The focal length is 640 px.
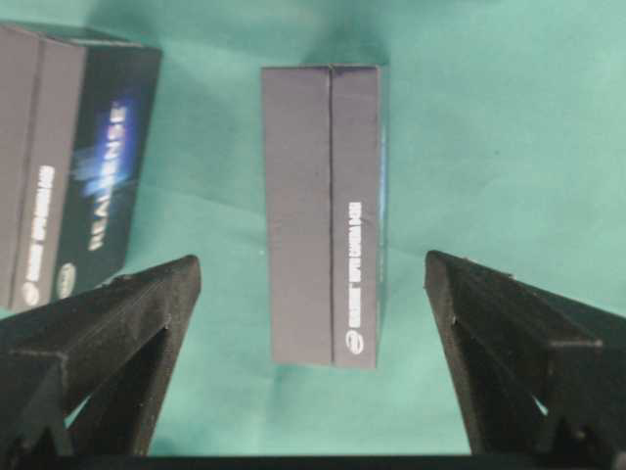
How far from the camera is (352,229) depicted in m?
0.285

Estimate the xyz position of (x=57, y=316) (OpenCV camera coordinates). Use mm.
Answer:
(-42, 12, 106)

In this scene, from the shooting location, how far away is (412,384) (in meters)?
0.400

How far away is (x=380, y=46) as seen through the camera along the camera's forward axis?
34.6 centimetres

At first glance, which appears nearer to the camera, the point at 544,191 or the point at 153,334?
the point at 153,334

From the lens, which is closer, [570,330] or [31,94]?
[570,330]

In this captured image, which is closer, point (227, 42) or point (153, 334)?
point (153, 334)

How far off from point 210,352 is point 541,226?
0.717ft

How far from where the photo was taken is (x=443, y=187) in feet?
1.191

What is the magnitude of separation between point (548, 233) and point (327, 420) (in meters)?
0.182

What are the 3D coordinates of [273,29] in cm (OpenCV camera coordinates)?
(-2.0, -11.8, 35.2)

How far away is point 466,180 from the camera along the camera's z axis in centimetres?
36.0

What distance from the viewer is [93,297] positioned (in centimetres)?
11.7

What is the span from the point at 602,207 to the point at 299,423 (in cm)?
22.9

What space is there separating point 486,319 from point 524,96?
257mm

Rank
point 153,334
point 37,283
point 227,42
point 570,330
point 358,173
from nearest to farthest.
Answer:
1. point 570,330
2. point 153,334
3. point 358,173
4. point 37,283
5. point 227,42

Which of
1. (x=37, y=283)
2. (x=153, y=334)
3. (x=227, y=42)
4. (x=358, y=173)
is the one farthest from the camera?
(x=227, y=42)

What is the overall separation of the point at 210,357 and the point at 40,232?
0.148m

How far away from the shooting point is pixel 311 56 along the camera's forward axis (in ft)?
1.158

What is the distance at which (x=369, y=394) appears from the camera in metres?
0.406

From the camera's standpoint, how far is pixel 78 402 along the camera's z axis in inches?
3.80

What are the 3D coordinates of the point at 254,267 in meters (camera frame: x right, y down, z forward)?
(-0.034, 0.015, 0.394)

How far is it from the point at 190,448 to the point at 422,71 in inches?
11.39
